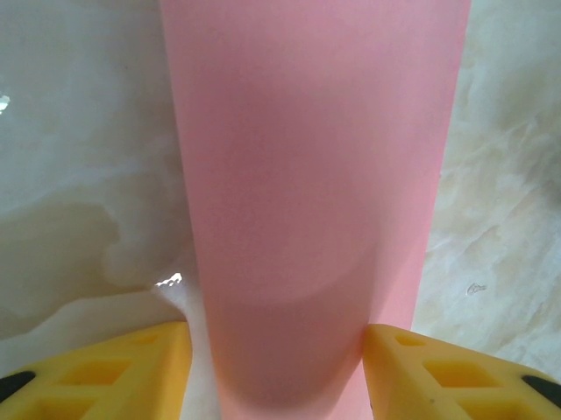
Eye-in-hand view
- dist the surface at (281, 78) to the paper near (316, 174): 2.3 cm
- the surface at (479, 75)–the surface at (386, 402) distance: 9.7 cm
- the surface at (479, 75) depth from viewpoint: 10.4 cm
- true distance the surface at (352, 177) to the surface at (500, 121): 6.9 cm
